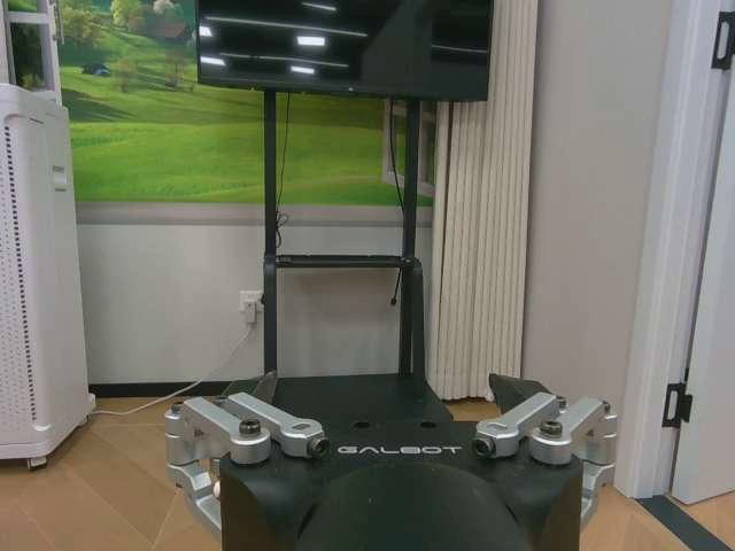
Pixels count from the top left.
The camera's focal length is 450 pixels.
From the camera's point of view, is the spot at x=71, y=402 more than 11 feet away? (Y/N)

N

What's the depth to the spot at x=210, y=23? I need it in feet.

4.5

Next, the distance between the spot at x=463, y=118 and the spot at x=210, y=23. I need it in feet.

3.0

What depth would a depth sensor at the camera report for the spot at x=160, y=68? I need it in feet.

5.3

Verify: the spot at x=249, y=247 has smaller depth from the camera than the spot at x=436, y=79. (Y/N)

N

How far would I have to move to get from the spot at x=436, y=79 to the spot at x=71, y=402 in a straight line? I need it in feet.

5.2

